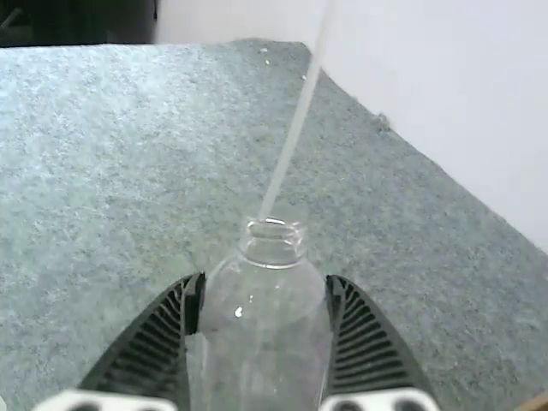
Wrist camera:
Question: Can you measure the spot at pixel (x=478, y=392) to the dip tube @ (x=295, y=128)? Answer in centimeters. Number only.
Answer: 30.9

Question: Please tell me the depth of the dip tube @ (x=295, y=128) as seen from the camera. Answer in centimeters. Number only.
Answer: 45.0

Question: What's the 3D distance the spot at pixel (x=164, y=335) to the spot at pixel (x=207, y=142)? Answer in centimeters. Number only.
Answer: 31.9

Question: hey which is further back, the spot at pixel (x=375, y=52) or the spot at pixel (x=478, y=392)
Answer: spot at pixel (x=375, y=52)

